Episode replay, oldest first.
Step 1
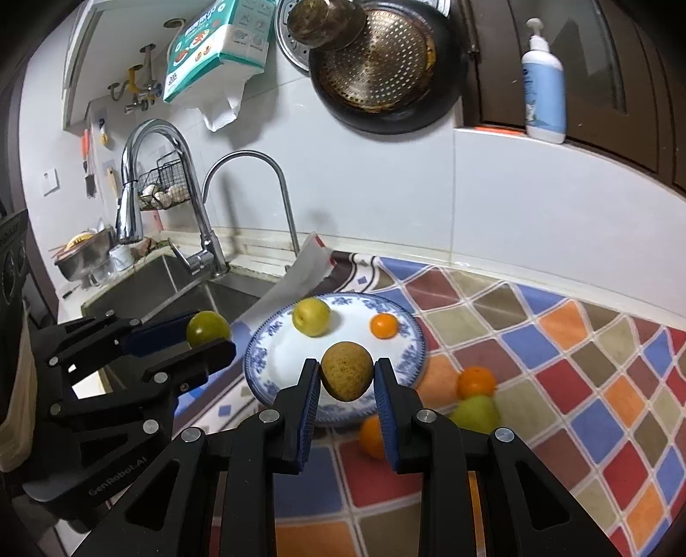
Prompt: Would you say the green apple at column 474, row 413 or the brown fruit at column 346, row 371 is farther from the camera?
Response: The green apple

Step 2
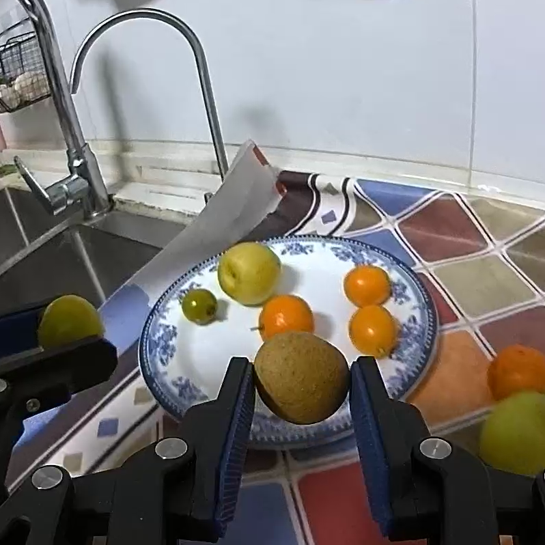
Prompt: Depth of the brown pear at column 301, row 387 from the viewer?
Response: About 0.109 meters

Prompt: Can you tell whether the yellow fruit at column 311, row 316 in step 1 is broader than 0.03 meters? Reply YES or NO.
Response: YES

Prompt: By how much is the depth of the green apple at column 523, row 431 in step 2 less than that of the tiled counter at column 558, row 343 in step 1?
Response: 0.096 meters

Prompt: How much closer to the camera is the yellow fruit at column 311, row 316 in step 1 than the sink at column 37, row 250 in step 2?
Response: 0.193 meters

